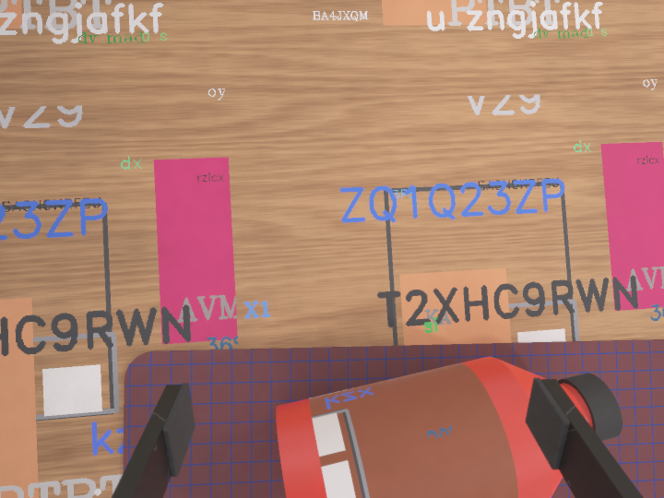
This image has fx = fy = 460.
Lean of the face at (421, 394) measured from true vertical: 27°
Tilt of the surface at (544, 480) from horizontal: 17°
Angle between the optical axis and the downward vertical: 6°
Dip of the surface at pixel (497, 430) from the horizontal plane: 24°
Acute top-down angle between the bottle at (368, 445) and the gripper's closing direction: 11°
